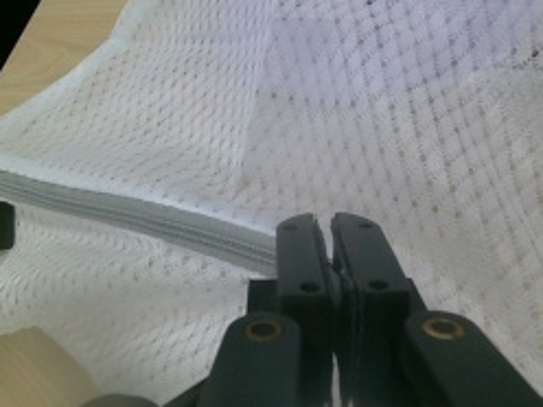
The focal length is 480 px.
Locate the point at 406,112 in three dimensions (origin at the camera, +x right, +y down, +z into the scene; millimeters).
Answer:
(47, -32, 168)

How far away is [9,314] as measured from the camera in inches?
7.87

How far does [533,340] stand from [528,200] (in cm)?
4.2

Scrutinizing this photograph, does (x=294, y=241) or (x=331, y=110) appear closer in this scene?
(x=294, y=241)

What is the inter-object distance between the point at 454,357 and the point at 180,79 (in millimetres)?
211

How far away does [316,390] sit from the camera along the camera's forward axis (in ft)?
0.24

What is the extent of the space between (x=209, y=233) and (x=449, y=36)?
0.349 feet

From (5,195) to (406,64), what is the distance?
0.17 m

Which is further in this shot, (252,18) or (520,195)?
(252,18)

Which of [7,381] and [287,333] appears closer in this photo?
[287,333]

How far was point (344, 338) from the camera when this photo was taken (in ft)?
0.26

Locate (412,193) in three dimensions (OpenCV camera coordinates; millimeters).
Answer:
(48, -3, 160)

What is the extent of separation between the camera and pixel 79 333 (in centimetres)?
19.5

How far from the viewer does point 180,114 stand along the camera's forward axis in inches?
9.10

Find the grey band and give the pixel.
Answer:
(114,213)

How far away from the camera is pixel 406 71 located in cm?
17.1

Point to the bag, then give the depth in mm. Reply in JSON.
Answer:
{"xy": [500, 160], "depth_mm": 150}

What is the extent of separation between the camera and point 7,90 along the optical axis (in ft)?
1.50

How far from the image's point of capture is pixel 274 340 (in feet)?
0.21
